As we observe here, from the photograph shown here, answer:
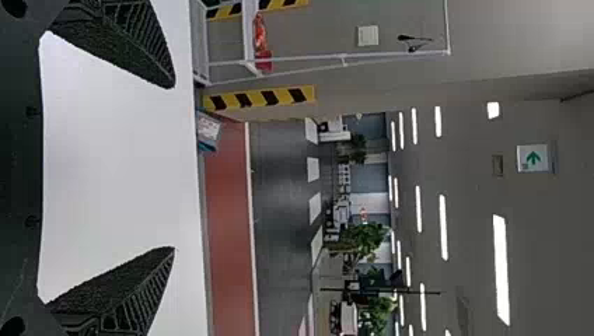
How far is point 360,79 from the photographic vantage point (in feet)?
6.275

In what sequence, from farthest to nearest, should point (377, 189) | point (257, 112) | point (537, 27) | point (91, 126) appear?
point (377, 189) > point (257, 112) > point (537, 27) > point (91, 126)

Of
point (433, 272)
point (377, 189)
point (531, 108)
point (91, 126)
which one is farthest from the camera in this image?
point (377, 189)

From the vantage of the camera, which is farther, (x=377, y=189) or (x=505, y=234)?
(x=377, y=189)

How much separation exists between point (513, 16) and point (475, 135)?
9.051 feet

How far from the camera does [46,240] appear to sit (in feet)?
0.796

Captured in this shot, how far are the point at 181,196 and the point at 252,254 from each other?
109.80 inches

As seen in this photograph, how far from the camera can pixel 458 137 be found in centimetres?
486.4

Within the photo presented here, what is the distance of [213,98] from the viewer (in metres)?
2.116

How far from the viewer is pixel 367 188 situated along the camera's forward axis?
10.711m

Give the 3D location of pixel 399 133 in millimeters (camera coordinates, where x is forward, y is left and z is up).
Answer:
(9569, -3244, 1043)

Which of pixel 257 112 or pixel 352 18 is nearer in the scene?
pixel 352 18

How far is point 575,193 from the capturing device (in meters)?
2.323

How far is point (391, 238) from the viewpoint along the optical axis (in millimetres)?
9984

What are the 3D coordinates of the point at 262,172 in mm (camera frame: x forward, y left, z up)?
(3560, 403, -73)

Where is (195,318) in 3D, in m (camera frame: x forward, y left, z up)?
(0.445, 0.150, -0.224)

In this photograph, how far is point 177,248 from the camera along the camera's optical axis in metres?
0.409

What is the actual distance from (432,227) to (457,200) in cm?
202.9

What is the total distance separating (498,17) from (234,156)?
2147 mm

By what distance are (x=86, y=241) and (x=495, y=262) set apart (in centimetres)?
449.4

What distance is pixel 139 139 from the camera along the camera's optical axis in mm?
348

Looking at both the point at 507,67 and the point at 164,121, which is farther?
the point at 507,67

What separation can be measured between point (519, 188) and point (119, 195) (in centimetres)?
375.7
